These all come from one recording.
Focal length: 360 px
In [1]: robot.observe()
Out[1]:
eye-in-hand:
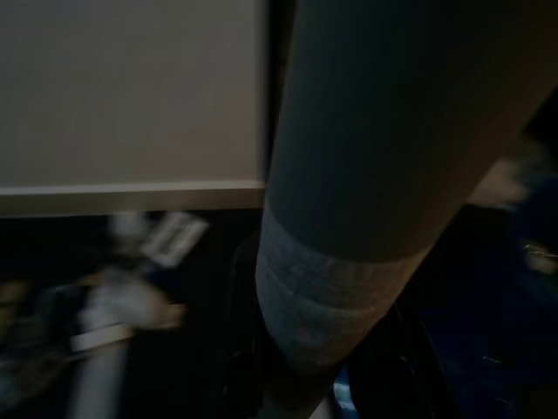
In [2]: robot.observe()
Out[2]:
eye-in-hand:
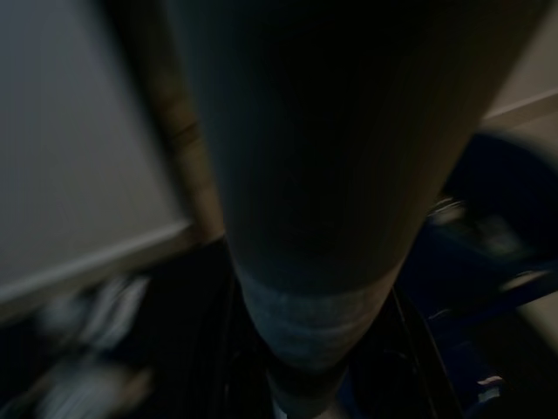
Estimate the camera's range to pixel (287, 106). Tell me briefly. It's about 4.1 cm away.
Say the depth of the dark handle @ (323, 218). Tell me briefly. Around 4.9 cm.
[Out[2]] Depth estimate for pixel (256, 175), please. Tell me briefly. About 4.9 cm.
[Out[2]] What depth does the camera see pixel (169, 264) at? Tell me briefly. 75.8 cm from the camera.
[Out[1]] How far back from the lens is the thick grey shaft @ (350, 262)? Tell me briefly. 5.4 cm or so.
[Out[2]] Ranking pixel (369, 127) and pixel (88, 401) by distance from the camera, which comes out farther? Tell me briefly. pixel (88, 401)
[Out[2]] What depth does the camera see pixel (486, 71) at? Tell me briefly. 3.9 cm, roughly.
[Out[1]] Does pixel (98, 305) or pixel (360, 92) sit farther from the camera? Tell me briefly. Pixel (98, 305) is farther.
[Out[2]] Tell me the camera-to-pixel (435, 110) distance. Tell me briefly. Pixel (435, 110) sits about 4.0 cm away.
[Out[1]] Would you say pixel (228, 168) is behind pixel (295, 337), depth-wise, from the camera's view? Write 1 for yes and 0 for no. 1
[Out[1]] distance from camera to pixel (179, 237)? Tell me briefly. About 72.7 cm.
